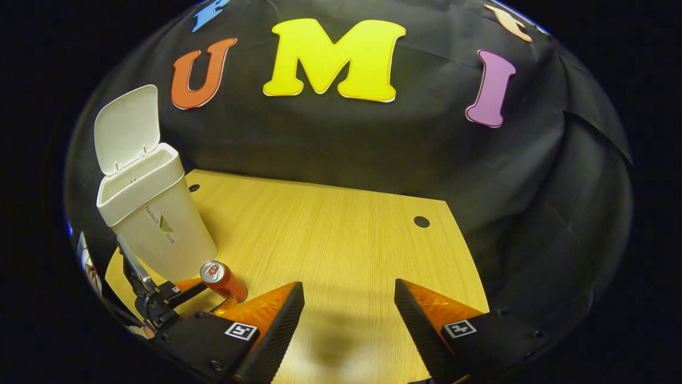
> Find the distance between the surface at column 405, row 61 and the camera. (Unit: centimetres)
35.3 centimetres
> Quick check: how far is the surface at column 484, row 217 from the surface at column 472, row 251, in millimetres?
246 millimetres
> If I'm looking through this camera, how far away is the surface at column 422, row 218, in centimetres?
55.5 centimetres
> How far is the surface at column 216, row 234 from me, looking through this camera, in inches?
16.8 inches
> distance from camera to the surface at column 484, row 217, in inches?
23.3 inches
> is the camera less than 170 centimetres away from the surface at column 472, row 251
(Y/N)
Y
